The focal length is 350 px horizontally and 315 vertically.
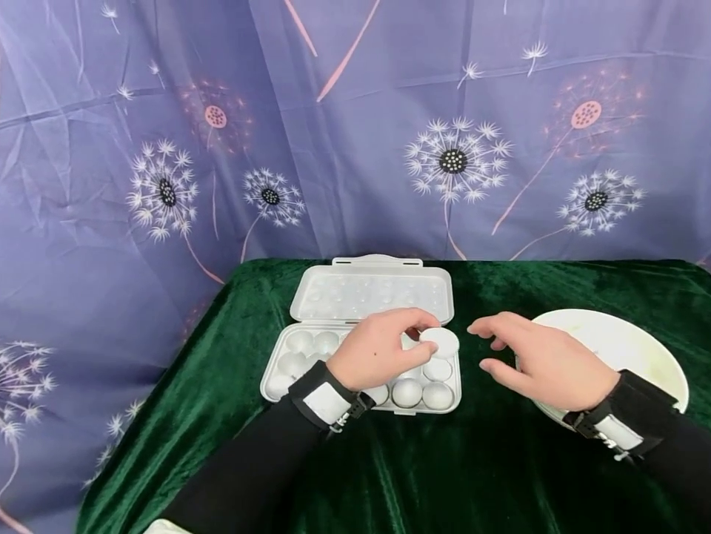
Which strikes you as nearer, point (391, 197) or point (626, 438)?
point (626, 438)

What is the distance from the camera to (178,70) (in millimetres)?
585

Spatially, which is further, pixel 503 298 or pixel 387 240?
pixel 387 240

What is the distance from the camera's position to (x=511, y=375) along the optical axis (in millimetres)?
371

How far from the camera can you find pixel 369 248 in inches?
30.84

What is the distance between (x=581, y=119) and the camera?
20.29 inches

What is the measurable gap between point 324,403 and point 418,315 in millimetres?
149

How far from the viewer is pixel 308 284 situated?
28.52 inches

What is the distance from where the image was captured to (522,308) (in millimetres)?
644

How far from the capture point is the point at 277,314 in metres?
0.706

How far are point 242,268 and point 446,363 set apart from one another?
52.4 cm

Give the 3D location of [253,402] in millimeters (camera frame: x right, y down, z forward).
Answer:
(-162, 240, 575)

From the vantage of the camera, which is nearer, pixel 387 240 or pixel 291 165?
pixel 291 165

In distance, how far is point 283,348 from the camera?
2.015 ft

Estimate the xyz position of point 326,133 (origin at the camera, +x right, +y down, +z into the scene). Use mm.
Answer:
(-47, -244, 585)

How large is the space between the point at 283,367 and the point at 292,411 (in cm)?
23.3

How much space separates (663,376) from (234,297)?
73.9cm

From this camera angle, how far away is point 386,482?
1.486 feet

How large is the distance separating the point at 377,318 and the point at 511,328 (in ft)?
0.480

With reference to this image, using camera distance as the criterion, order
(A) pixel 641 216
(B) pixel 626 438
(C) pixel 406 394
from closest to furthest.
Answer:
1. (B) pixel 626 438
2. (C) pixel 406 394
3. (A) pixel 641 216

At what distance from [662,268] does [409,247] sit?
1.652 ft

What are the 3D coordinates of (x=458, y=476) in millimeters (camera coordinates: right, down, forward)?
(132, 297, 447)

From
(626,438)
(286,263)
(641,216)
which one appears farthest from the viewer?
(286,263)
